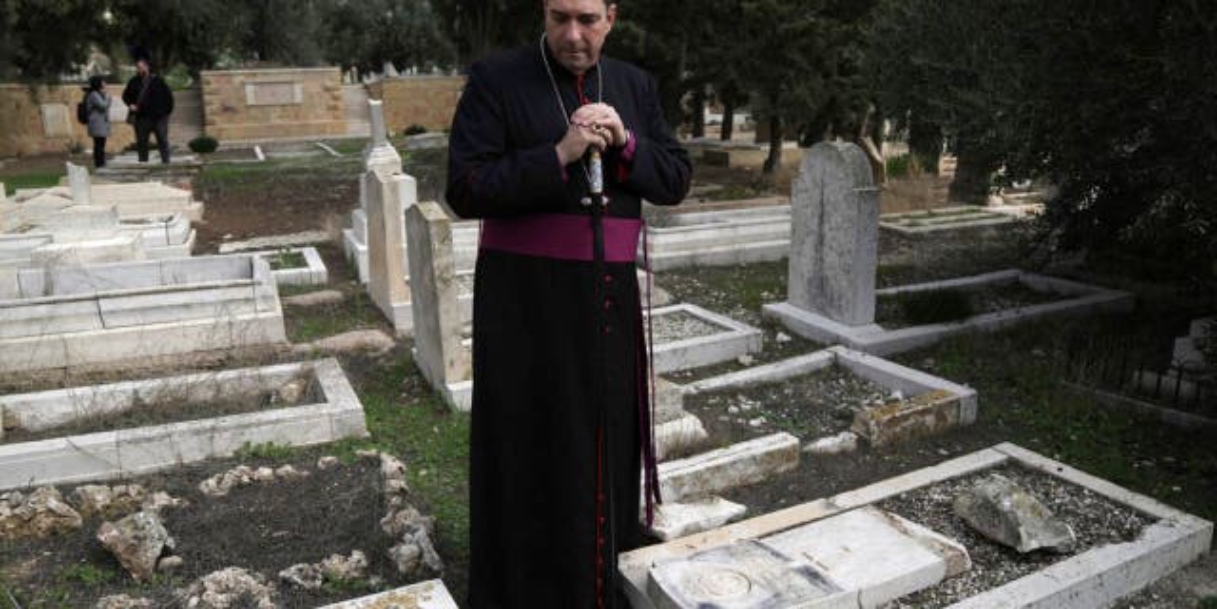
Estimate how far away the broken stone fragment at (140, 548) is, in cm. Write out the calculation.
Edge pixels: (101, 524), (151, 576)
Actual span: about 29.1 cm
Span in pixels = sqrt((151 - 101)^2 + (576 - 524)^2) = 72 px
Focal length: about 880 px
Distance = focal length * actual span / span in pixels = 880 * 29.1 / 72 = 355.7 cm
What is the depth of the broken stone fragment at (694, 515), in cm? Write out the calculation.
Edge pixels: (652, 530), (744, 505)
Actual span: about 39.4 cm
Span in pixels = sqrt((744 - 652)^2 + (530 - 505)^2) = 95 px
Distance = focal length * actual span / span in pixels = 880 * 39.4 / 95 = 365.0 cm
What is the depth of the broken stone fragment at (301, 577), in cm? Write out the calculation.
Edge pixels: (278, 576), (323, 576)
Actual span: about 17.7 cm
Span in pixels = 323 - 278 = 45 px
Distance = focal length * actual span / span in pixels = 880 * 17.7 / 45 = 346.1 cm
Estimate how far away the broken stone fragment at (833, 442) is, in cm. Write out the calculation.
Edge pixels: (802, 450), (858, 440)
Actual span: about 32.7 cm
Span in pixels = sqrt((858 - 802)^2 + (450 - 440)^2) = 57 px
Distance = focal length * actual span / span in pixels = 880 * 32.7 / 57 = 504.8 cm
